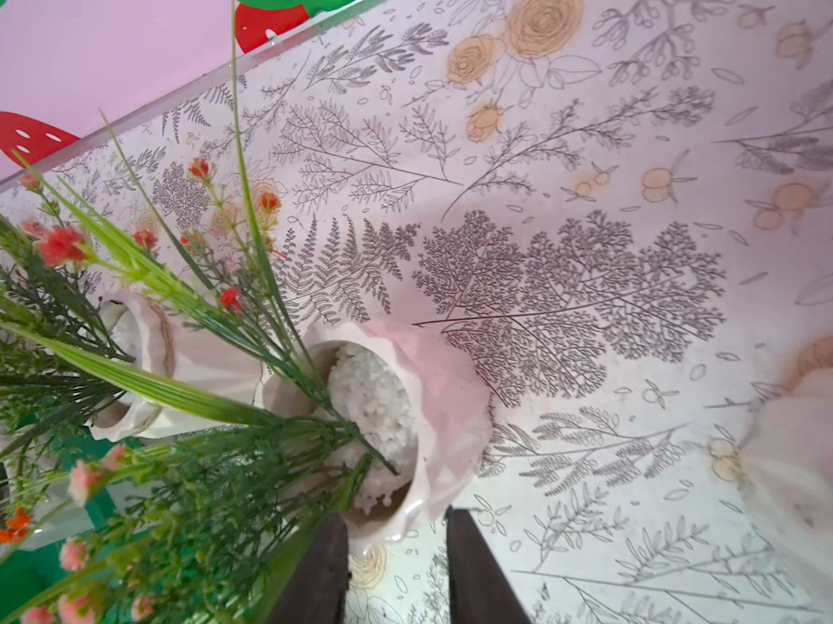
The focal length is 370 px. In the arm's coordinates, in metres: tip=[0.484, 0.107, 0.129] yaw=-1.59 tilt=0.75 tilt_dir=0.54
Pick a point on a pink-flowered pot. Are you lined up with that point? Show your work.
Pink-flowered pot: pixel (443, 412)
Spot straight below the gripper: (462, 482)
Offset right in the image ≈ -0.004 m
Offset up in the image ≈ 0.027 m
Image right, in the arm's axes = (cos(yaw), sin(yaw)) = (cos(-1.59), sin(-1.59)) = (-0.019, -1.000)
Image up, in the arm's axes = (-sin(yaw), cos(yaw)) = (1.000, -0.019)
Move = offset right × image right + offset up × image up = -0.004 × (-0.019, -1.000) + 0.027 × (1.000, -0.019) = (0.027, 0.003) m
Target = tip + move = (0.484, 0.107) + (0.027, 0.003) = (0.511, 0.110) m
Distance to move = √(0.027² + 0.003²) = 0.027 m
Lined up (within 0.02 m)? 0.027 ≥ 0.02, so no
